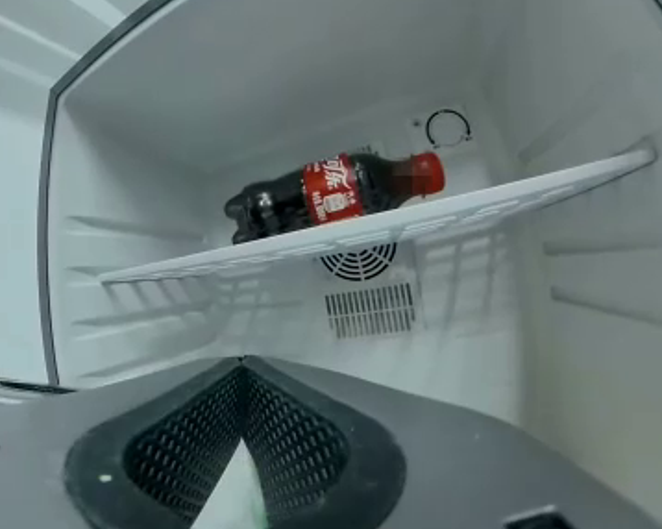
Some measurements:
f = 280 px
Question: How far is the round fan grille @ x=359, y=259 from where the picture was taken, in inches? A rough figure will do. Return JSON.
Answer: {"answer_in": 11}

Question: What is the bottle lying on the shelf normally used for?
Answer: Holding a drink

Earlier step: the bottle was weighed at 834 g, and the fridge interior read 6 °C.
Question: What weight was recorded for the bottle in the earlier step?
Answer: The bottle's recorded weight was 834 g.

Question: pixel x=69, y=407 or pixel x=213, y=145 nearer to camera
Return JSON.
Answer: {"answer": "pixel x=69, y=407"}

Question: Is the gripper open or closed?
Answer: Closed

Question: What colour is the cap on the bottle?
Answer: The bottle cap is red.

